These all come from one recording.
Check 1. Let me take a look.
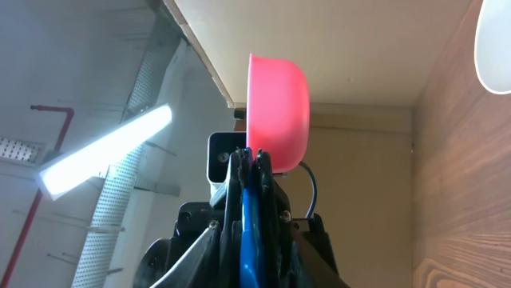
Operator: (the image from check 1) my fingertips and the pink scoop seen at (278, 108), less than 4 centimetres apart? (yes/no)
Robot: No.
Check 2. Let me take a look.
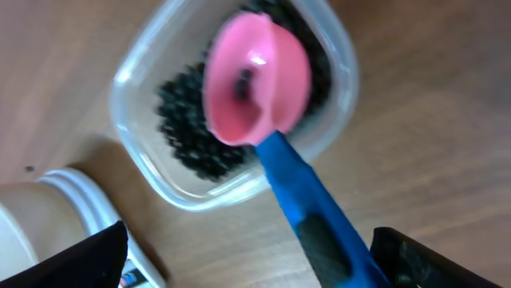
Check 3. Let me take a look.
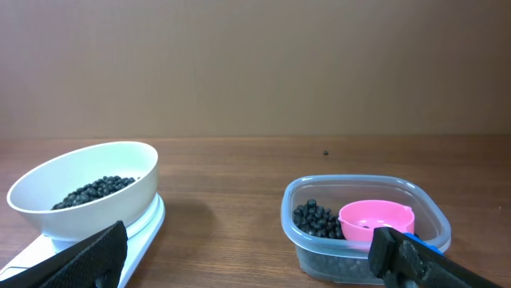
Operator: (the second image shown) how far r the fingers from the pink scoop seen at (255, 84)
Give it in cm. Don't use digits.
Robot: Ten centimetres.
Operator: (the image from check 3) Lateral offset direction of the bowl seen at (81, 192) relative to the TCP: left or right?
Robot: Left.
